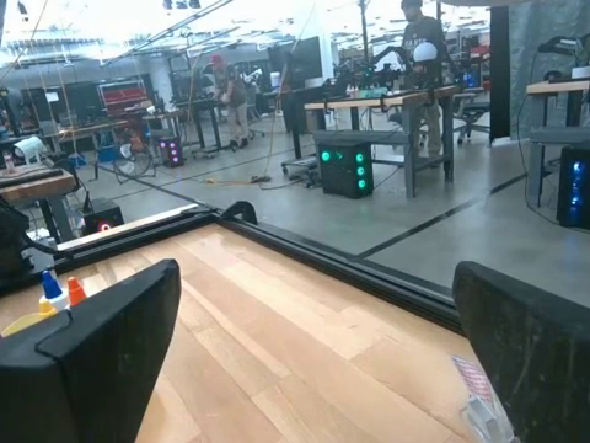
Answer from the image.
- what is distance of the spot at (169,393) to the camera
(in feet)
- 1.2 ft.
- Depth difference? the spot at (171,52) vs. the spot at (446,251). (in feet)
- 7.5 ft.
- How far does the camera sit from the spot at (274,415) (feet)?
- 1.0 ft.
- is the spot at (203,129) further away than 7.1 ft from cam
- Yes.
- Please determine whether the spot at (160,364) is closer to the camera than the spot at (585,207).
- Yes.
